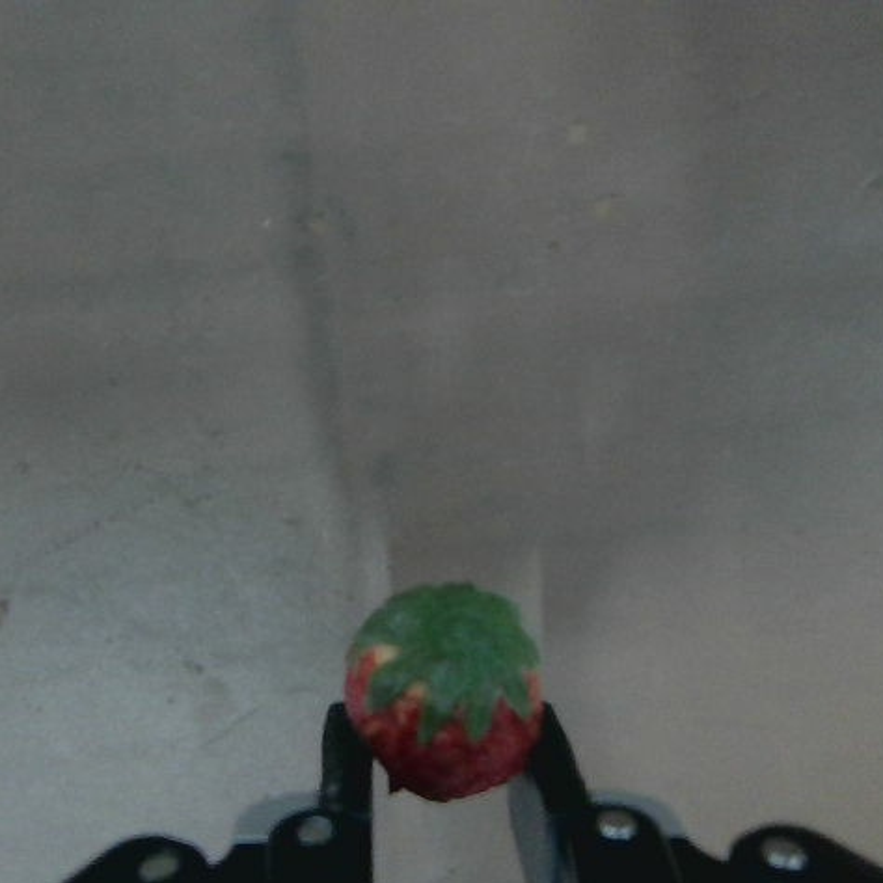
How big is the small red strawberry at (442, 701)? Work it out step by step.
Actual span ≈ 3.4 cm
Edge pixels: (434, 587), (450, 799)
Apparent span = √((450 − 434)² + (799 − 587)²) = 213 px
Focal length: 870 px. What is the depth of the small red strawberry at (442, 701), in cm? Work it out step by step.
Depth = focal length × actual span / apparent span = 870 × 3.4 / 213 = 13.9 cm
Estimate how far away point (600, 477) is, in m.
0.168
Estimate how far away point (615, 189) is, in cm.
15.6
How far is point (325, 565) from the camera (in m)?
0.170
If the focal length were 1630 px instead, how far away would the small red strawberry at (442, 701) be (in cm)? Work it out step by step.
Depth = focal length × actual span / apparent span = 1630 × 3.4 / 213 = 26.0 cm
